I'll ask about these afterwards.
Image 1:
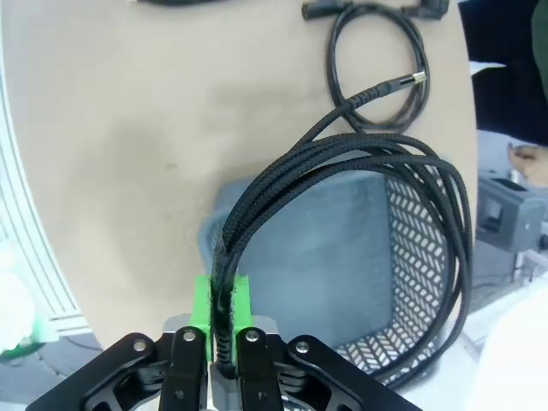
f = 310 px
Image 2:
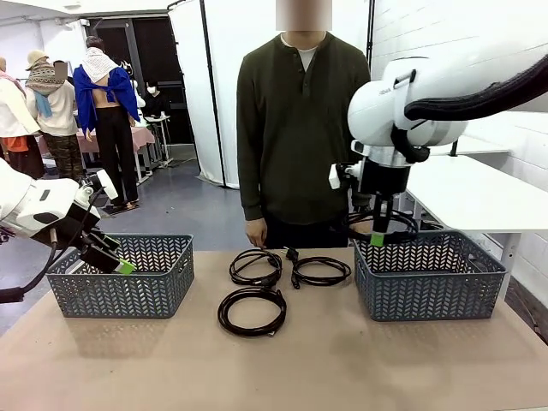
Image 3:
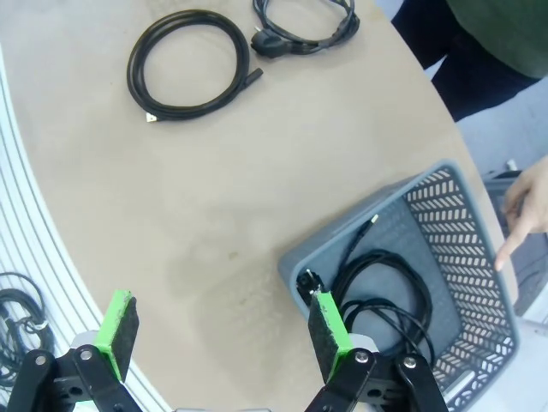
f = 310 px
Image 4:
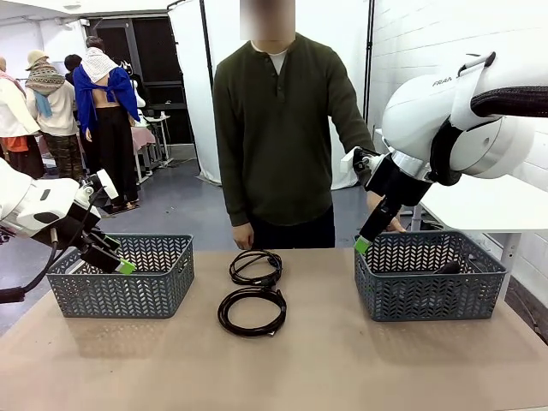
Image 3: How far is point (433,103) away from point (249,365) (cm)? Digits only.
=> 47.9
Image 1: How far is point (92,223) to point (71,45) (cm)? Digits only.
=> 20.8
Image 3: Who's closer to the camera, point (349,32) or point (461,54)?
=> point (349,32)
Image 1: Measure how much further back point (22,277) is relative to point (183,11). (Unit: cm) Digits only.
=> 19.6
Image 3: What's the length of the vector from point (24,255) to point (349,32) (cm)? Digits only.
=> 68.0
